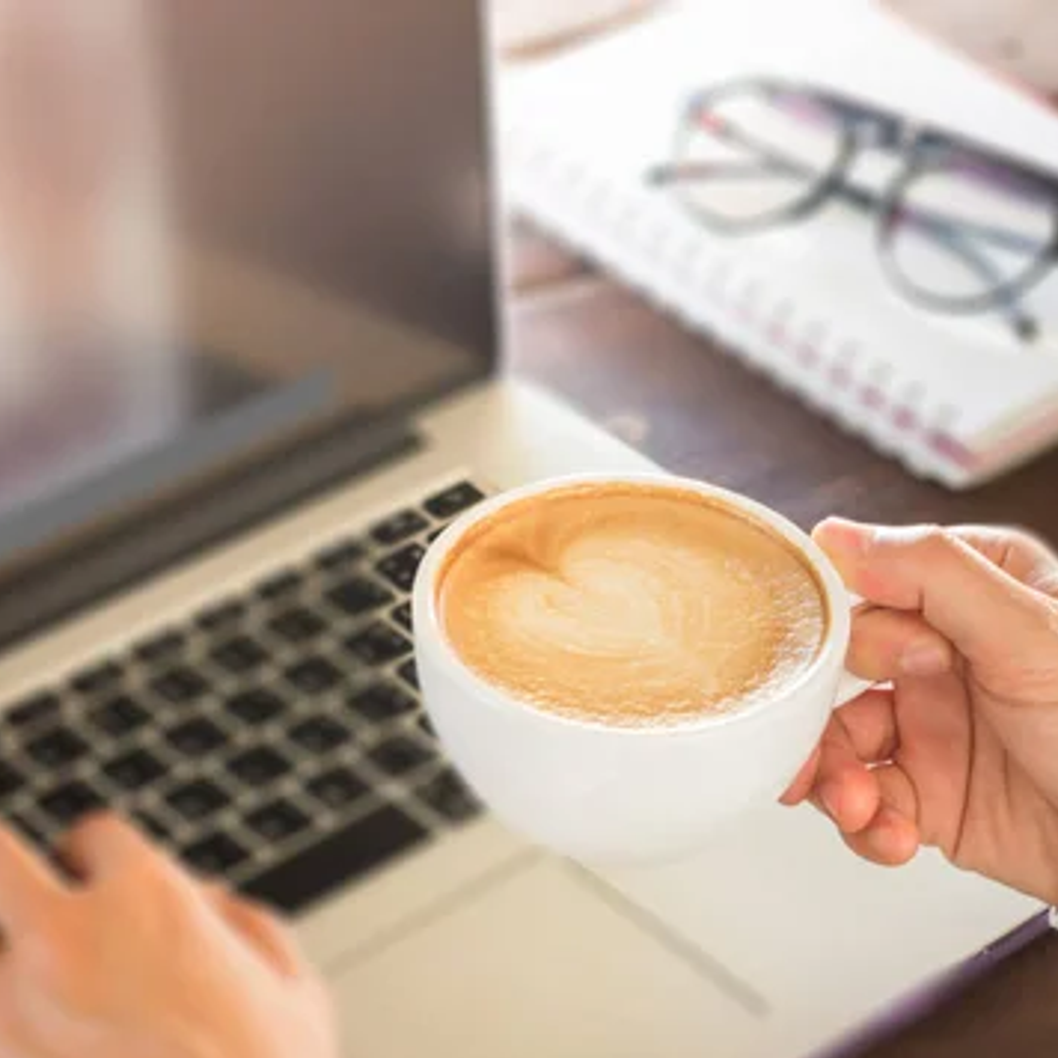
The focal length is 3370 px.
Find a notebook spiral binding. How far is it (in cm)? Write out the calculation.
Position in the image: (726, 301)
Opposite edges: (512, 158), (934, 444)
Apparent span = √((934 - 512)² + (444 - 158)²) = 510 px
Real span ≈ 15.4 cm
Depth = focal length × real span / apparent span = 3370 × 15.4 / 510 = 101.8 cm
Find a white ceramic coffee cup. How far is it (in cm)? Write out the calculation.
Position in the image: (628, 762)
Opposite edges: (438, 726), (866, 685)
Apparent span = √((866 - 438)² + (726 - 685)²) = 430 px
Real span ≈ 8.8 cm
Depth = focal length × real span / apparent span = 3370 × 8.8 / 430 = 69.0 cm
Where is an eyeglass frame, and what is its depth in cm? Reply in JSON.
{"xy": [884, 203], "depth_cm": 106.0}
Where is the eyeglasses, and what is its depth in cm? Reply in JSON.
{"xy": [916, 215], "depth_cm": 105.4}
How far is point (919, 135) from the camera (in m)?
1.084
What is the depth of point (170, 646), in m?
0.896
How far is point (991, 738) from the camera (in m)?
0.775
